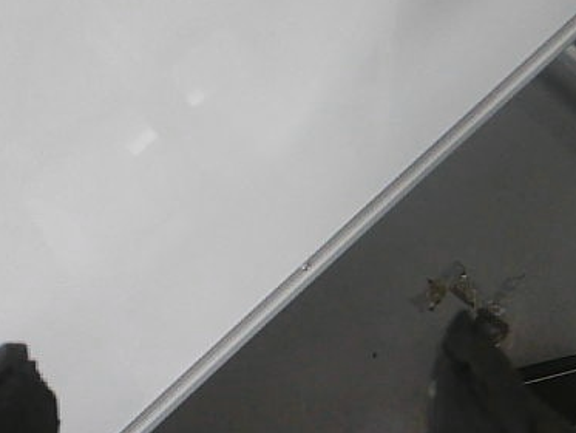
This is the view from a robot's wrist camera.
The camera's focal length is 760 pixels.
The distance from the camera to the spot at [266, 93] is 15.4 inches.
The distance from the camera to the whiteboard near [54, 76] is 12.4 inches.
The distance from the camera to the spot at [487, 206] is 49.0 inches.
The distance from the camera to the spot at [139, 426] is 17.6 inches.
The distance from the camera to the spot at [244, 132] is 15.6 inches.
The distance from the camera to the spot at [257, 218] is 17.0 inches.
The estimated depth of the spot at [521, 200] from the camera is 49.1 inches.
